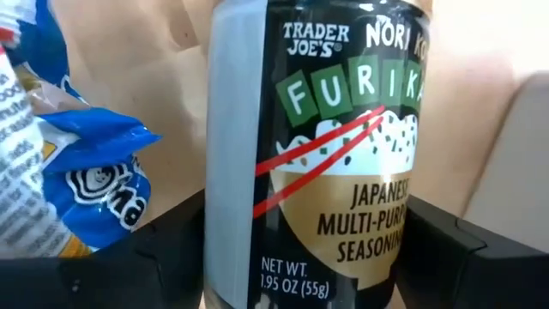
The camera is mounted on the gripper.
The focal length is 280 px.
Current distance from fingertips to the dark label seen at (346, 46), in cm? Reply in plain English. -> Straight-line range from the fingertips to the dark label seen at (346, 46): 6.5 cm.
